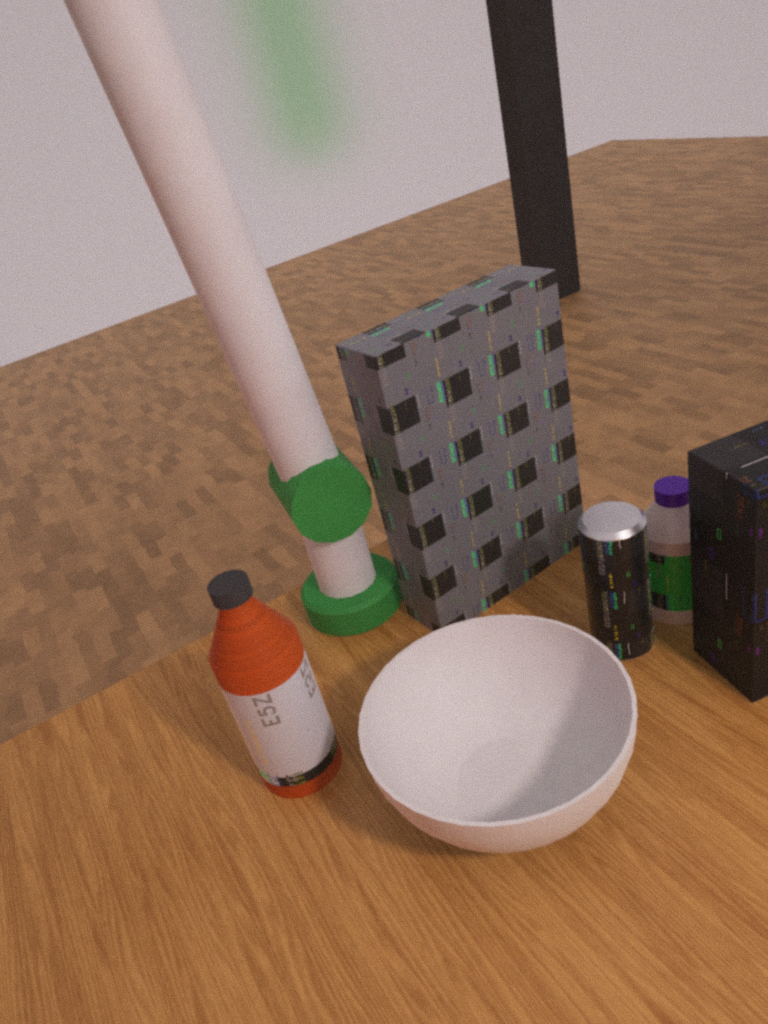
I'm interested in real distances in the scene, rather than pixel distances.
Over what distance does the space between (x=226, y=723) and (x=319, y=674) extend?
0.313 feet

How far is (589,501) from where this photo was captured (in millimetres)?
2027

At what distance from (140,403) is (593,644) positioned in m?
3.15

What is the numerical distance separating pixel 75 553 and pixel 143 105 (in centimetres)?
207.0

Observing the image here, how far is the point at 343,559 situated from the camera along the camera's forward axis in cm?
76.1

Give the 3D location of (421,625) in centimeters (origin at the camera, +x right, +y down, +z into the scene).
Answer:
(3.7, 11.1, 77.6)

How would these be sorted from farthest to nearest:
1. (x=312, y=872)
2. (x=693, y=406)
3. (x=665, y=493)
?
1. (x=693, y=406)
2. (x=665, y=493)
3. (x=312, y=872)

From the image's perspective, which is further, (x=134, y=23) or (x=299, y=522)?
(x=299, y=522)

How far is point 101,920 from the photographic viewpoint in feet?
1.90

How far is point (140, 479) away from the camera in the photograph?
2770 millimetres

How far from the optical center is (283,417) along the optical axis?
678 millimetres

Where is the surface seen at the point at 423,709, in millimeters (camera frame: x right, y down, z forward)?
(32, 159, 635)

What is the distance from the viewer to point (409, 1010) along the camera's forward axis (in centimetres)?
47.8

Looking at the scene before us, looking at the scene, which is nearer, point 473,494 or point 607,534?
point 607,534

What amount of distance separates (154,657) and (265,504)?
2.181 feet

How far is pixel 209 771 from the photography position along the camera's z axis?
67.7cm

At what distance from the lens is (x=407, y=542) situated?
71.3 centimetres

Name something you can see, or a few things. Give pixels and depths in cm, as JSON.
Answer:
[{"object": "bottle", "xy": [271, 690], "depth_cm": 57.3}, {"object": "bowl", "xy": [500, 731], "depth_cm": 63.5}]
